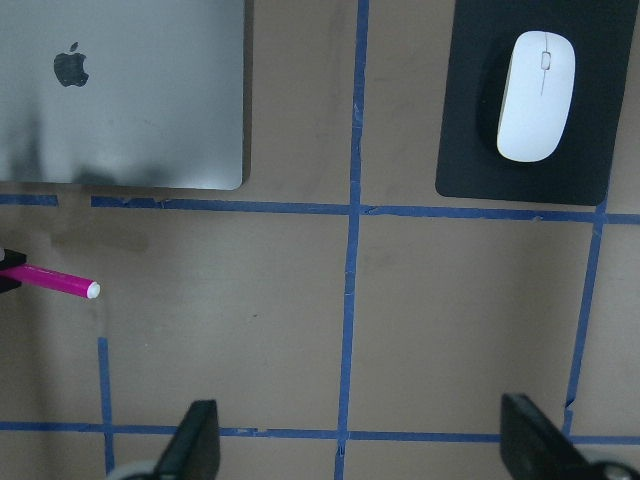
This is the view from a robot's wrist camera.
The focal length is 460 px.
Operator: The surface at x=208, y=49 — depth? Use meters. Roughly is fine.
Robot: 0.41 m.
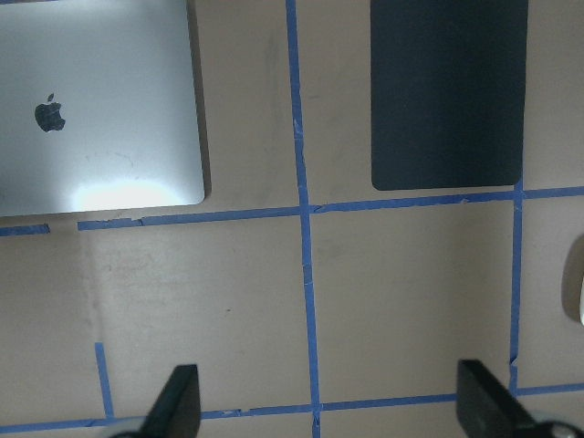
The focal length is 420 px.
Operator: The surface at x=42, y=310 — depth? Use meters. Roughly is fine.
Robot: 0.48 m.
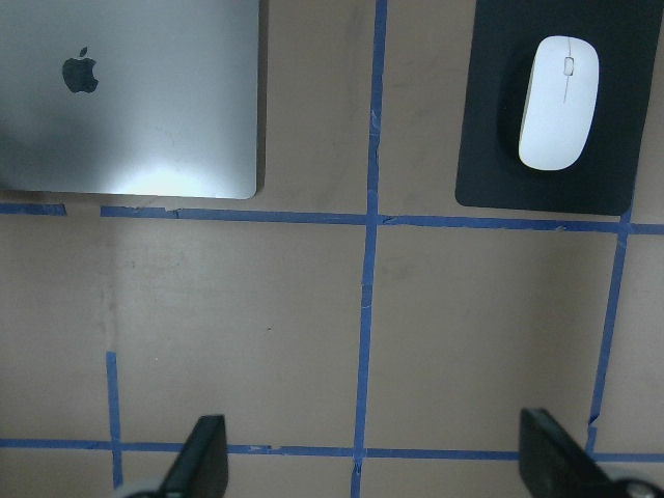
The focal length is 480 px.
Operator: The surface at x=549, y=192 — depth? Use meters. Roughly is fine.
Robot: 0.44 m.
